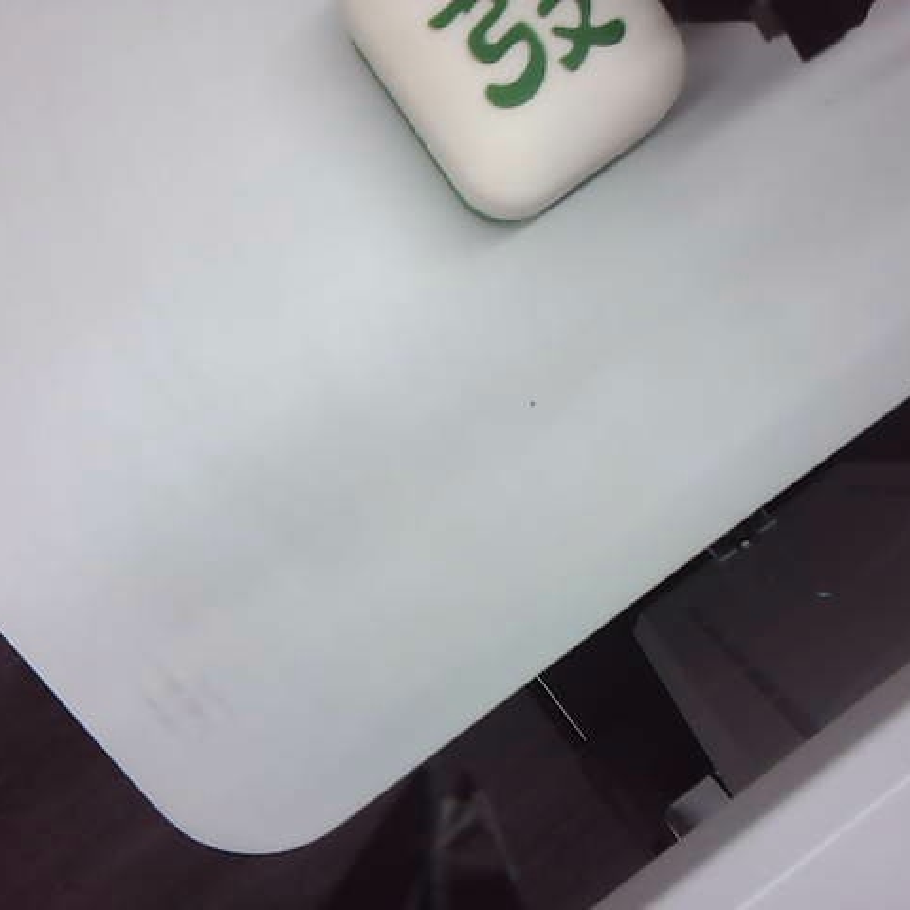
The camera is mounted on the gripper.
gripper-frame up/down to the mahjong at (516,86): 2 inches up
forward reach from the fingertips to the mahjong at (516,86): 9 inches
